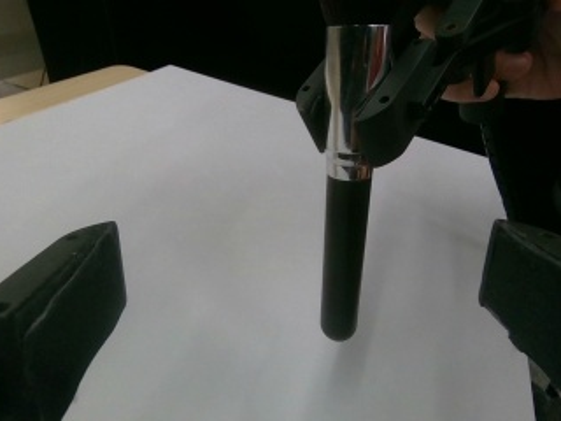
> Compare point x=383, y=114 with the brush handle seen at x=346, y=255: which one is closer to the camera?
Point x=383, y=114 is nearer.
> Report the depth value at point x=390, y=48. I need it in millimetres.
About 122 mm.
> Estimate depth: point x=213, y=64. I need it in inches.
I'd say 45.0 in.
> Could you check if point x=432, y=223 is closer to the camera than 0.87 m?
Yes
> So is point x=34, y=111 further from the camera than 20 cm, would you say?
Yes
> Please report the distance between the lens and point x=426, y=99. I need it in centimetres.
Maybe 12.3 cm.
